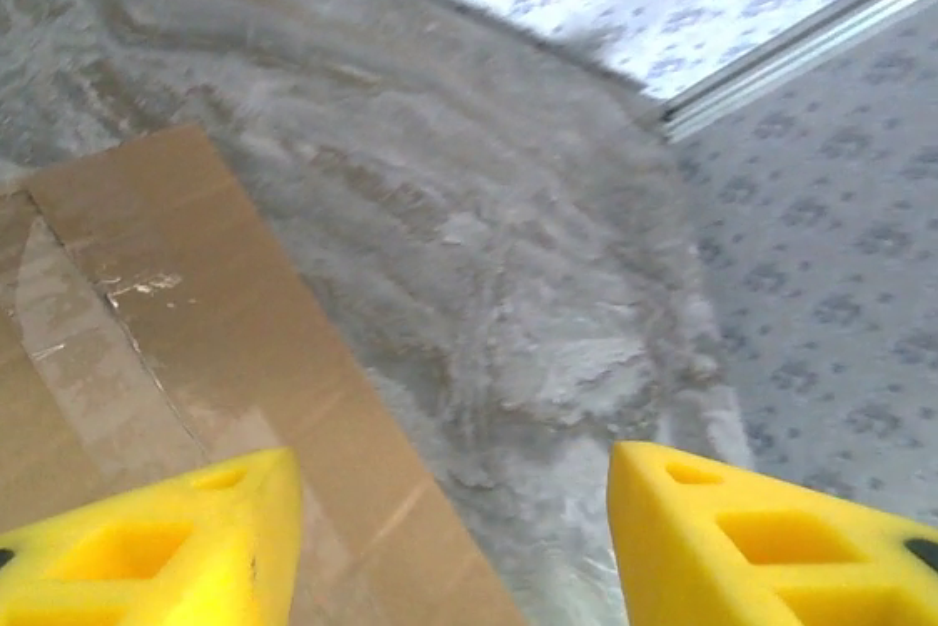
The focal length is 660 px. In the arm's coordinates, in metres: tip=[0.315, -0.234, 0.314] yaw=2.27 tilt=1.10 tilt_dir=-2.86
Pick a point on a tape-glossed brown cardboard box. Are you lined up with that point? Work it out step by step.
Tape-glossed brown cardboard box: at (151, 333)
Spot straight below the gripper: (54, 554)
Gap right in the image ≈ -0.016 m (measured parallel to the ground, though from here the point appears right of the landing spot)
Gap up in the image ≈ 0.055 m
Image right, in the arm's axes = (cos(yaw), sin(yaw)) = (cos(2.27), sin(2.27)) = (-0.644, 0.765)
Image up, in the arm's axes = (-sin(yaw), cos(yaw)) = (-0.765, -0.644)
Move = gap right * image right + gap up * image up = -0.016 * (-0.644, 0.765) + 0.055 * (-0.765, -0.644) = (-0.032, -0.048) m
New position = tip + move = (0.315, -0.234) + (-0.032, -0.048) = (0.283, -0.282) m
Length of the move = sqrt((-0.032)^2 + (-0.048)^2) = 0.058 m
Lined up (within 0.02 m)? 0.058 >= 0.02, so no
